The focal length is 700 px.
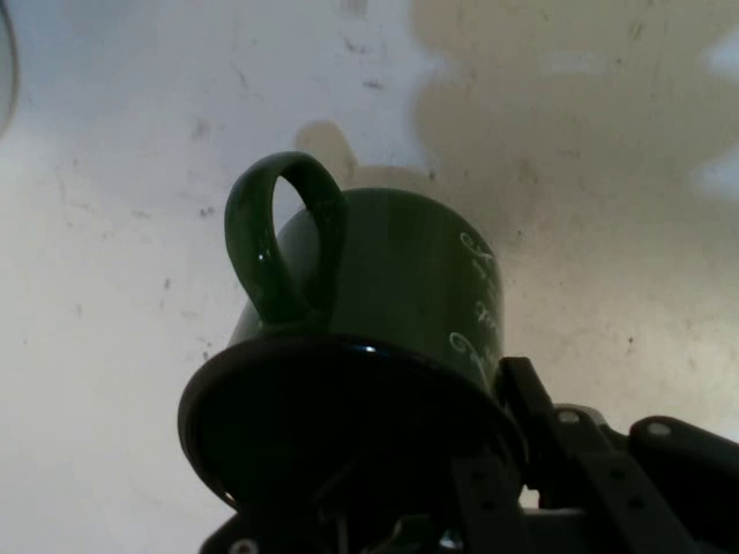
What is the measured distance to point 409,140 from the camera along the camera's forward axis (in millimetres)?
242

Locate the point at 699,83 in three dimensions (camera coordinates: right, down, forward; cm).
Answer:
(9.7, -5.7, 20.8)

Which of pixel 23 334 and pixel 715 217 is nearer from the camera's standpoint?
pixel 715 217

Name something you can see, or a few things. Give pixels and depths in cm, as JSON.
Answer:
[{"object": "green mug", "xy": [381, 289], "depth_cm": 15.1}]

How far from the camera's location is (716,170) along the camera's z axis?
0.216 metres

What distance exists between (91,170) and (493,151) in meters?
0.164

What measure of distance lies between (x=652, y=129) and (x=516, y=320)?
8.0cm

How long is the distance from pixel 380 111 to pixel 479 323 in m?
0.107

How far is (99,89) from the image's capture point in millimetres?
272

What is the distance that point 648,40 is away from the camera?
0.208 meters

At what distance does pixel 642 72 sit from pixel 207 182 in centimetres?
16.0

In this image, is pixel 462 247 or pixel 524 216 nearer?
pixel 462 247

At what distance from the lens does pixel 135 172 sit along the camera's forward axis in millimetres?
282

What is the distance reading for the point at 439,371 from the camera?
0.136 meters

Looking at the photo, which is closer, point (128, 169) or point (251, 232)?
point (251, 232)

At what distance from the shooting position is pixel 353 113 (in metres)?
0.244

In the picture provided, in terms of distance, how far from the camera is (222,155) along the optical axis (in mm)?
267

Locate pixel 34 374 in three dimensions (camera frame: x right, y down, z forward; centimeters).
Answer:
(-16.5, 4.9, 34.7)
